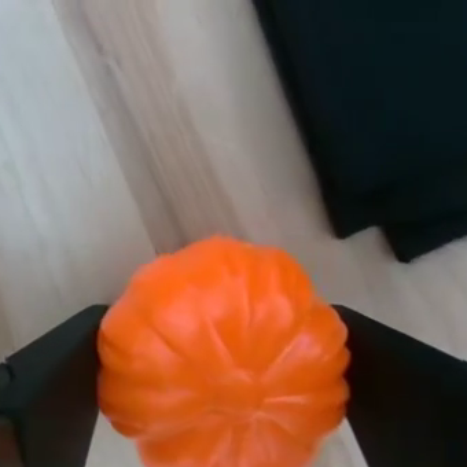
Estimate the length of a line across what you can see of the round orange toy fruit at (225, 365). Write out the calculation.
Physical size: about 4.1 cm
Opposite edges: (133, 437), (315, 296)
Size in pixels = sqrt((315 - 133)^2 + (437 - 296)^2) = 230 px
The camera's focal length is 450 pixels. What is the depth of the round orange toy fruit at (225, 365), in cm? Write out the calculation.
Depth = focal length * physical size / size in pixels = 450 * 4.1 / 230 = 8.0 cm
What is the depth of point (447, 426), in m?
0.065
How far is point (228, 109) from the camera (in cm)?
10.1
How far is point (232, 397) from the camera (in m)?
0.076
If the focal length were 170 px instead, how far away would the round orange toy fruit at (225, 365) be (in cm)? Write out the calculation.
Depth = focal length * physical size / size in pixels = 170 * 4.1 / 230 = 3.0 cm
